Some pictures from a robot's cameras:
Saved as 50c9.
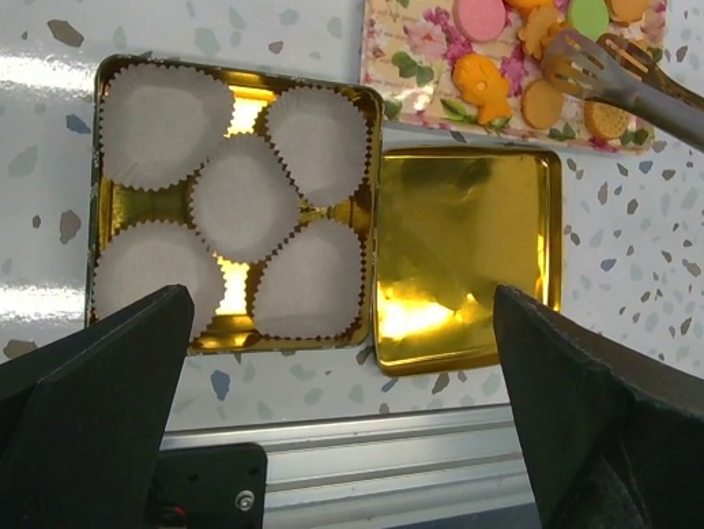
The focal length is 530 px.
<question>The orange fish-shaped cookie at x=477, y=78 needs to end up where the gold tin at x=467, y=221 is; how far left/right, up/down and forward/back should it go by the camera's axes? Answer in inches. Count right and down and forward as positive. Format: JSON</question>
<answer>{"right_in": -0.1, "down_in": 4.4, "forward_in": 0.9}</answer>
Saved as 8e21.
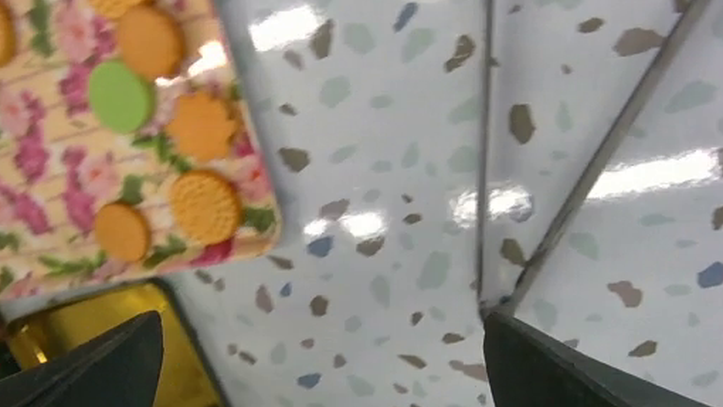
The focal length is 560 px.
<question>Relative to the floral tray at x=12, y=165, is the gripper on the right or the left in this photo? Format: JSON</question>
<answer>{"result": "right"}</answer>
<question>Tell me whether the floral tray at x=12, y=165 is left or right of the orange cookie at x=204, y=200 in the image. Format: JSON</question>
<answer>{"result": "left"}</answer>
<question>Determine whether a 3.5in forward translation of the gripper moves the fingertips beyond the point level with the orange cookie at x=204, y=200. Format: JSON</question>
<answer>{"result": false}</answer>
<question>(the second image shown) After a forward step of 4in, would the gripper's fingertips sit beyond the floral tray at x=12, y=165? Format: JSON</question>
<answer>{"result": false}</answer>
